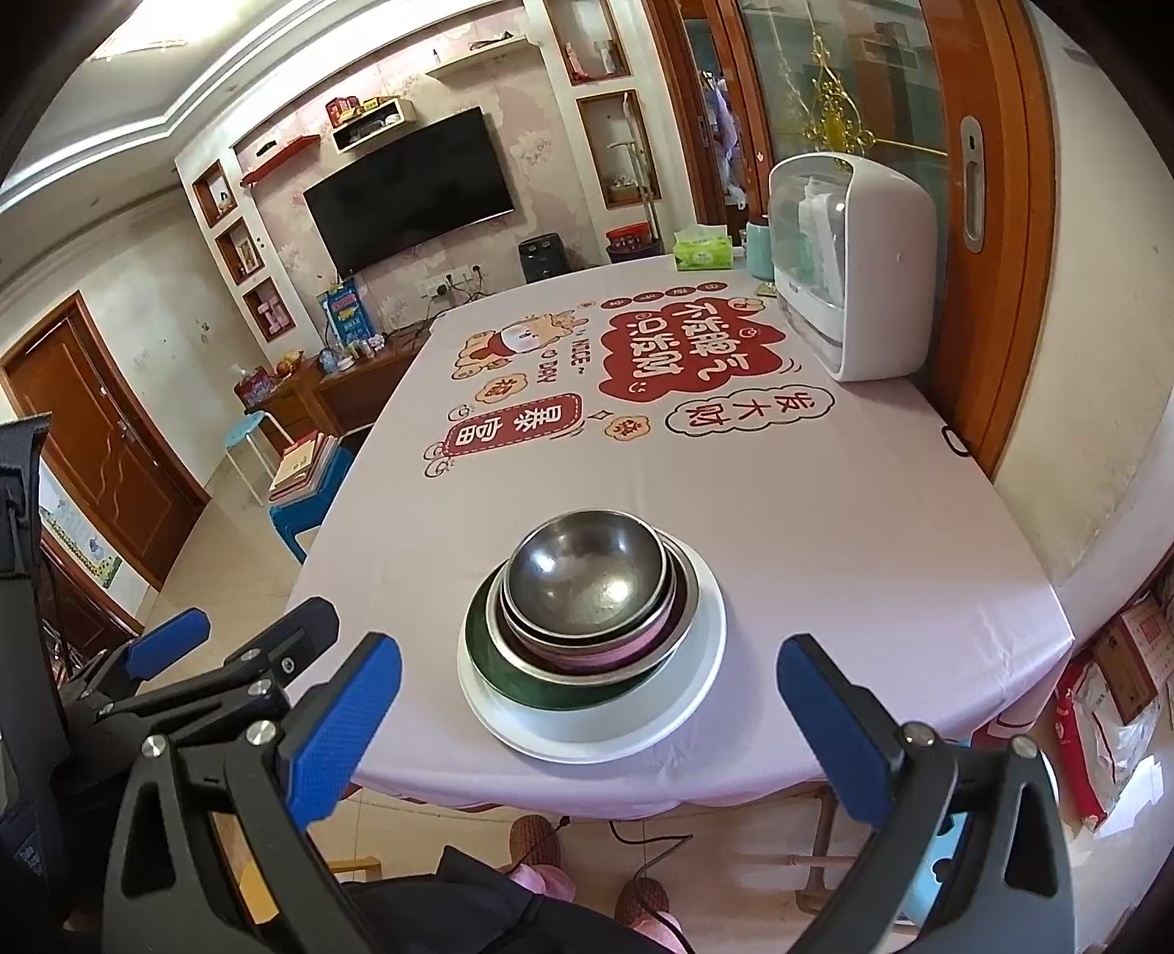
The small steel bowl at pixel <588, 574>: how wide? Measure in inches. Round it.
4 inches or so.
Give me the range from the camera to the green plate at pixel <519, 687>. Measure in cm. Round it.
I'd estimate 31 centimeters.
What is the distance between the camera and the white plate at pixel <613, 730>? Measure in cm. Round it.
The depth is 30 centimeters.
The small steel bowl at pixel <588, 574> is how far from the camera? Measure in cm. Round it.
31 centimeters, roughly.
